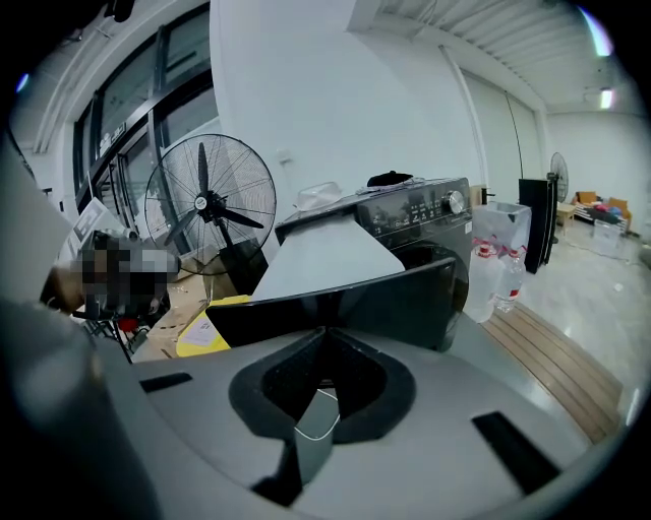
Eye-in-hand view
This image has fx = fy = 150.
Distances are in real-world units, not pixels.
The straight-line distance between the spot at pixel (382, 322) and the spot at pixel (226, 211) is 0.92 metres.
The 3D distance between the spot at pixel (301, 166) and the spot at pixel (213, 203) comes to 0.63 metres.
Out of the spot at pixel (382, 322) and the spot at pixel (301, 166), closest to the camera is the spot at pixel (382, 322).
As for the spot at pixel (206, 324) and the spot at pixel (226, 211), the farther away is the spot at pixel (226, 211).
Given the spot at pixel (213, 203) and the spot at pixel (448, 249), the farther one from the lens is the spot at pixel (213, 203).
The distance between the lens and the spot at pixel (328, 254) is 0.21 metres.
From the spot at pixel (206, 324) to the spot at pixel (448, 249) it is 0.94 metres.
